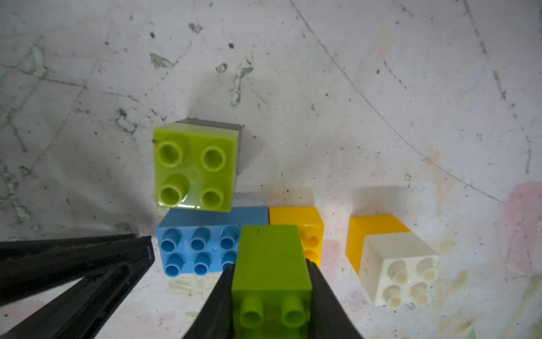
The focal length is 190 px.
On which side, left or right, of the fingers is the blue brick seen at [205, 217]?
To bring the tool in line with the blue brick seen at [205, 217], nudge it left.
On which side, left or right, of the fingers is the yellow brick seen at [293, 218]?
To bring the tool in line with the yellow brick seen at [293, 218], nudge it right.
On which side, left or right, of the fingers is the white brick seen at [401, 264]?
To bring the tool in line with the white brick seen at [401, 264], nudge it right.
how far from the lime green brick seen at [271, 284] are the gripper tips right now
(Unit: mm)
The distance from the fingertips to the lime green brick seen at [271, 284] is 14 millimeters.
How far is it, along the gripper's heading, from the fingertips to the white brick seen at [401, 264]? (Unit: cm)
The approach depth from the fingertips to the white brick seen at [401, 264] is about 0.6 centimeters.
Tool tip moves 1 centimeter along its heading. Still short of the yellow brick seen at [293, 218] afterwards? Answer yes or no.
Yes
